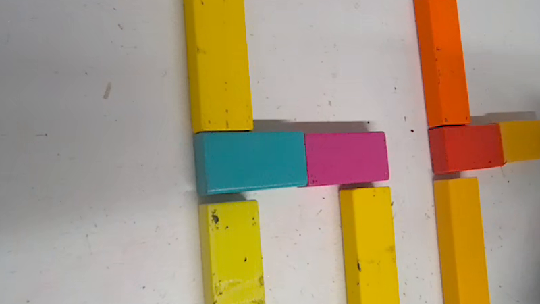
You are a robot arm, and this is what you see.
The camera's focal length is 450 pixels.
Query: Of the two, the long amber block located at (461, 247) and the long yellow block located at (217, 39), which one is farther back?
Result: the long amber block
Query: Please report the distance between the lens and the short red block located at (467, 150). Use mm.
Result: roughly 314 mm
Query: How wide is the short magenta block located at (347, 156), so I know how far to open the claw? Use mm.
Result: roughly 28 mm
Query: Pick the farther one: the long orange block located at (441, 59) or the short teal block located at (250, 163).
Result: the long orange block
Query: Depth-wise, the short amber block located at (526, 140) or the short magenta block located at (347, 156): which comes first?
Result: the short magenta block
